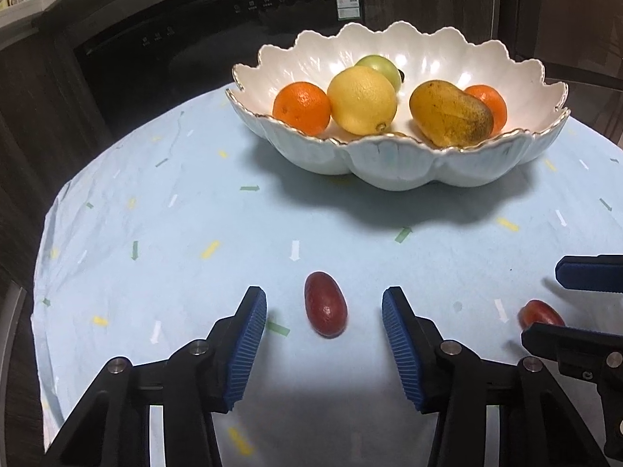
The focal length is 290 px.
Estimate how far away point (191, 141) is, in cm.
26.8
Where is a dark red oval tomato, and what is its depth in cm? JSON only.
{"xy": [323, 297], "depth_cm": 12.8}
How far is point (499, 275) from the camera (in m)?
0.134
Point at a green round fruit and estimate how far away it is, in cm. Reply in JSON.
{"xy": [378, 63], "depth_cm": 22.9}
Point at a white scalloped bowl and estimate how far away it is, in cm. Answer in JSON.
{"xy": [391, 162], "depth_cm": 12.6}
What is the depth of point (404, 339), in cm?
8.4
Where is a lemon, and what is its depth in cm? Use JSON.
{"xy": [362, 96], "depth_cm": 18.7}
